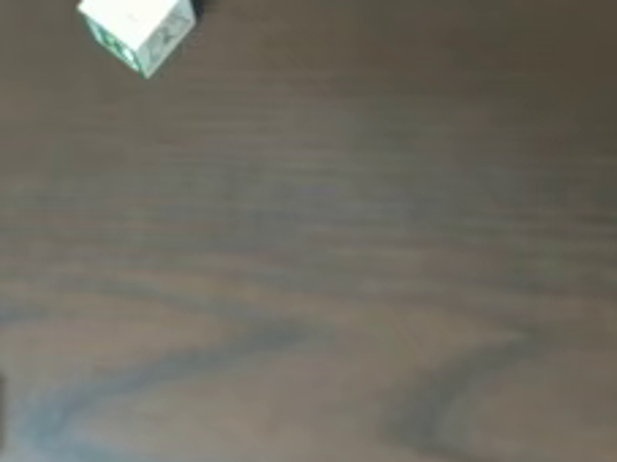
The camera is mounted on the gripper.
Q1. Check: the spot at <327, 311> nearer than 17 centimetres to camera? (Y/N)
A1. N.

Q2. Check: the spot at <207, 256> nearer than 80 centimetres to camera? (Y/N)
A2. Y.

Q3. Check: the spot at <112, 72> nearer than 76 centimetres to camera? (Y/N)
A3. Y.

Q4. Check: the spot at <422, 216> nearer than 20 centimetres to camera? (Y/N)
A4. N.

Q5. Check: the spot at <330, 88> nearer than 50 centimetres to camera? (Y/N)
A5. Y.

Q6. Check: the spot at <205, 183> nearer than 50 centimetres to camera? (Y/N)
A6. Y.

